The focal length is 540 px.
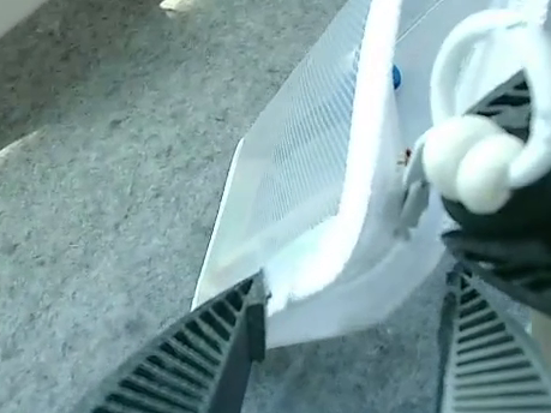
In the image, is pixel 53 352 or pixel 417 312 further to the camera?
pixel 53 352

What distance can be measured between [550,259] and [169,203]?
0.869 feet

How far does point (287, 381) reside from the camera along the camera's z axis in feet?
0.87

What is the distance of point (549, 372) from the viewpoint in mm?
88

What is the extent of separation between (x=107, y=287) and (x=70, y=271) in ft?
0.09

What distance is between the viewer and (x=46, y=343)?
12.06 inches

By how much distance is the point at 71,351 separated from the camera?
0.30 metres

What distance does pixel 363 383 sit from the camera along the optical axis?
0.26m

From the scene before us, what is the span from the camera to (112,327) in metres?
0.30

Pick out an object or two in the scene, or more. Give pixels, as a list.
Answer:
- white cord bead [481, 169]
- pouch [317, 141]

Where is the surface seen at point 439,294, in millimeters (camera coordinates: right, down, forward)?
(80, 43, 263)

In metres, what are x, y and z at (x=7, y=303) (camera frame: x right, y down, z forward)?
(-0.157, 0.057, 0.324)

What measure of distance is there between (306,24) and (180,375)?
1.011ft

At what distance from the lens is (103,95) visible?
0.38 metres

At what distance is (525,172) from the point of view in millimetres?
82

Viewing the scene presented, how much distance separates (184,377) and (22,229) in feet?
0.95

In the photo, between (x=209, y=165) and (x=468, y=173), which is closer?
(x=468, y=173)
